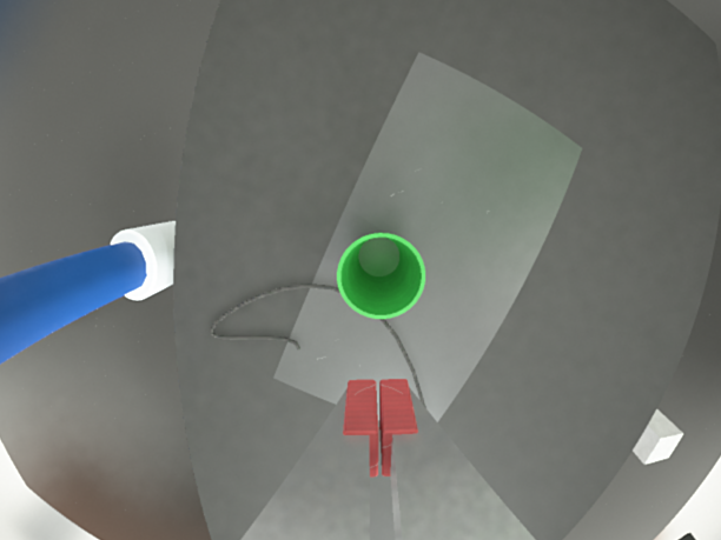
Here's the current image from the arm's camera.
Depth comparison of the spot at <389, 113> and the spot at <443, 372>: the farther is the spot at <443, 372>.
From where the picture was taken, the spot at <199, 375> is about 386mm away.
In this image, the depth of the cup seen at <381, 275> is roughly 341mm.
The camera sees the spot at <703, 213> at a depth of 303mm.
Along the camera's viewing axis, the spot at <567, 160> is 307mm out.
Seen from the camera, the spot at <388, 4> lies at a depth of 276mm.
